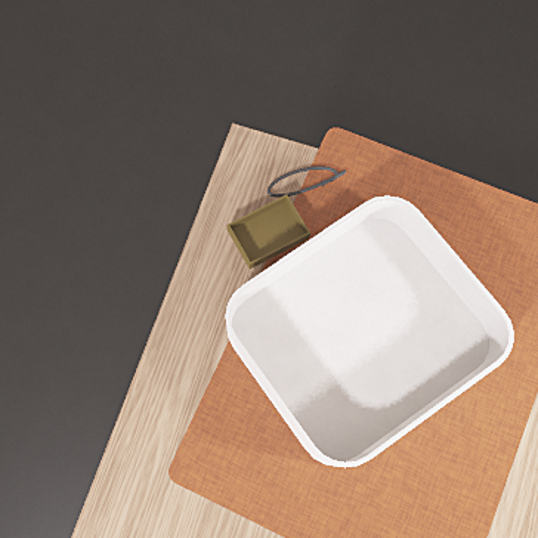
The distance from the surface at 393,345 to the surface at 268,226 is 9.0 inches.
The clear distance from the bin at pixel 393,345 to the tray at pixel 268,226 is 0.6 inches.
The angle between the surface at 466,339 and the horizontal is 0 degrees.
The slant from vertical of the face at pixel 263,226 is 90 degrees.
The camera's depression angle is 72 degrees.
